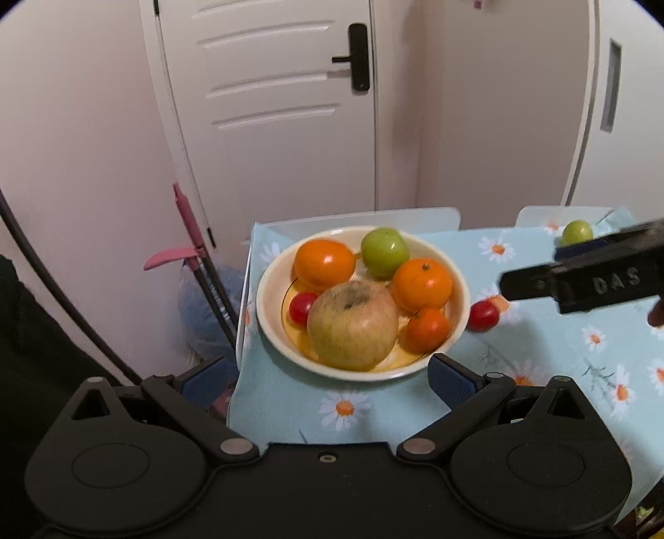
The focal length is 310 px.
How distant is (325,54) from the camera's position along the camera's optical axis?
876 mm

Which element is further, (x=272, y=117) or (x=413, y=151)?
(x=413, y=151)

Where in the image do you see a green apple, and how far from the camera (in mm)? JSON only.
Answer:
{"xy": [384, 251], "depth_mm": 305}

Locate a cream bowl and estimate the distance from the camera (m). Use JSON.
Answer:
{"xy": [458, 290], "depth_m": 0.277}

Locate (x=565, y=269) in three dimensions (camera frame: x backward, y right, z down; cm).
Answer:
(-11.6, 11.3, -0.9)

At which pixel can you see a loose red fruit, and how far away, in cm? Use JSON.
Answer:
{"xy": [482, 315], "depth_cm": 26.8}

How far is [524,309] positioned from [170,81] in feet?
4.13

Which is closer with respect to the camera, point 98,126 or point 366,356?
point 366,356

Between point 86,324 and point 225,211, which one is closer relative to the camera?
point 86,324

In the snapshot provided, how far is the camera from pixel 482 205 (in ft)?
2.58

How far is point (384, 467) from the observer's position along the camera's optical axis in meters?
0.06

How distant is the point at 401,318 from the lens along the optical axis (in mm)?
292

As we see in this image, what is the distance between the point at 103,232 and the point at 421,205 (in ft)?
3.96

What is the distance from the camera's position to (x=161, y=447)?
0.179ft

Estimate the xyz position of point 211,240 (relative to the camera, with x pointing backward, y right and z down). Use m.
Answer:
(-1.369, -0.546, -0.220)

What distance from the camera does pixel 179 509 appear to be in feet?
0.13

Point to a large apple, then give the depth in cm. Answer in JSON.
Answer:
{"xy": [352, 326], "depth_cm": 21.4}

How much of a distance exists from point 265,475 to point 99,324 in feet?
2.52

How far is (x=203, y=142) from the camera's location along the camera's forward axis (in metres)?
1.05

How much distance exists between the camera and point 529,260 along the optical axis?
1.150 feet

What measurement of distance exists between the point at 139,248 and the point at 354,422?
2.923ft
